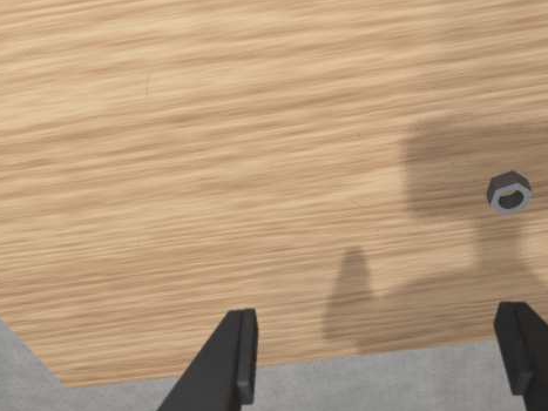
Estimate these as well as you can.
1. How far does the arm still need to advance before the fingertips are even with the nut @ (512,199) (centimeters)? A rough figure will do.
12 centimeters
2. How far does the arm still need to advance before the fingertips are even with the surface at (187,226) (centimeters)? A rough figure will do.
13 centimeters
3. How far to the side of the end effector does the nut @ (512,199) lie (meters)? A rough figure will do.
right 0.07 meters
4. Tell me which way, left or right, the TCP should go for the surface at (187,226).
left
